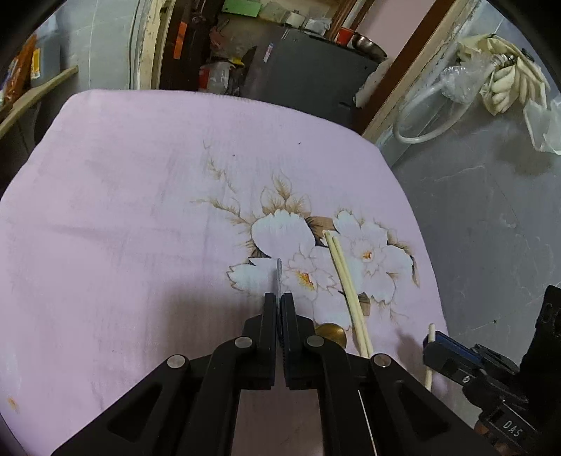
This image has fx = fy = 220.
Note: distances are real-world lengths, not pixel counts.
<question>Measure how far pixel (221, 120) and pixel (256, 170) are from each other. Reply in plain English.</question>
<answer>The actual distance between pixel (221, 120) and pixel (256, 170) is close to 8.1 centimeters.</answer>
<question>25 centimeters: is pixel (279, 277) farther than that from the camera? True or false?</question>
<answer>False.</answer>
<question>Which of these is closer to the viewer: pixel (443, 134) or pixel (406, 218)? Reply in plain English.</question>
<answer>Checking pixel (443, 134) against pixel (406, 218), the one with less depth is pixel (406, 218).</answer>
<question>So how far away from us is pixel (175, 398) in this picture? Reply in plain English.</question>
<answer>Pixel (175, 398) has a depth from the camera of 4.8 centimeters.</answer>
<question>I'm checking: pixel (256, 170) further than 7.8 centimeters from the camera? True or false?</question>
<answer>True.</answer>
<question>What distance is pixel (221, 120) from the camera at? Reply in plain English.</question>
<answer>As far as I can tell, pixel (221, 120) is 20.1 centimeters from the camera.</answer>
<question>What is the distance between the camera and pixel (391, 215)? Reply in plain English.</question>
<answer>Pixel (391, 215) lies at roughly 22.5 centimeters from the camera.</answer>
